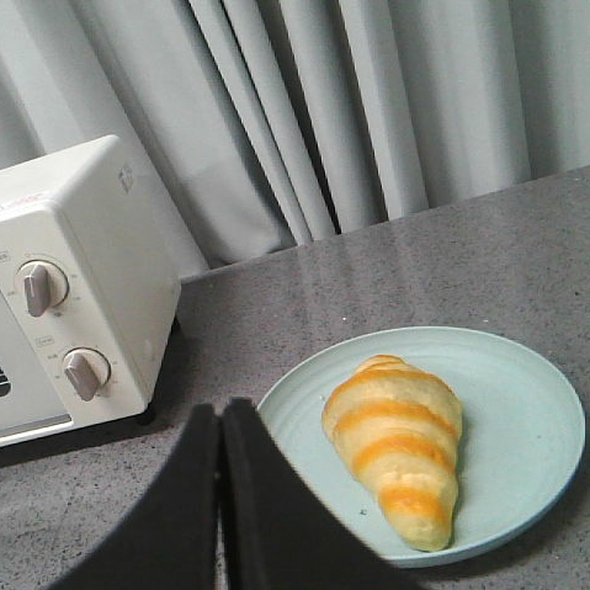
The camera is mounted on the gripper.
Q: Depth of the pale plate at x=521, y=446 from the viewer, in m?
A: It's about 0.350 meters away.
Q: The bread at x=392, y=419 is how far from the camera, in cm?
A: It's roughly 34.7 centimeters from the lens.
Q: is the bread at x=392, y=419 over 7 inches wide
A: no
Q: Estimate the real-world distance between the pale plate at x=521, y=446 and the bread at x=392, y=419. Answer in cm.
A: Somewhere around 7.6 centimeters.
